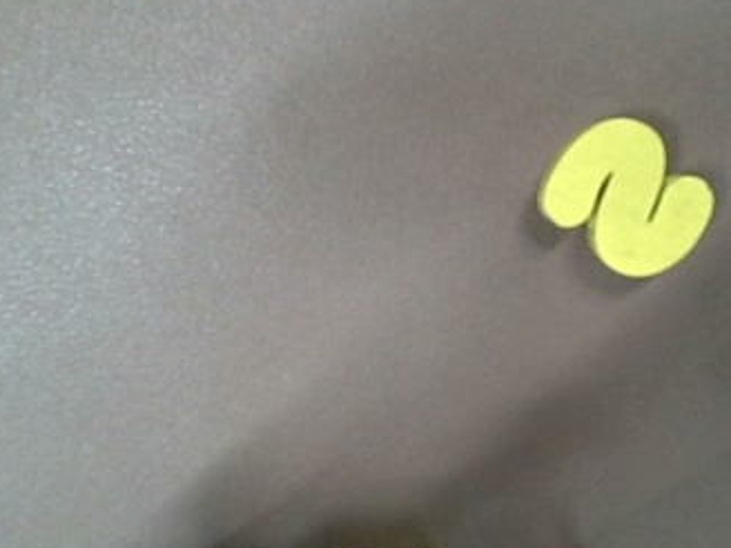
Query: What's the z-distance of the point at x=206, y=315 from the camera? Roughly is fine.
Result: Around 147 mm.
Query: Guess how far the point at x=535, y=16 is from the lens. Roughly is fine.
Result: Approximately 132 mm.
Query: Quick one: depth of the point at x=65, y=148? Roughly is fine.
Result: Depth: 144 mm.
Query: Compute the norm of the vector from the point at x=65, y=148 to the point at x=491, y=350. Roughly is fine.
Result: 76 mm
Query: Kindly provide the distance between the point at x=596, y=179 and the point at x=30, y=5. Roughly is fine.
Result: That's roughly 92 mm.
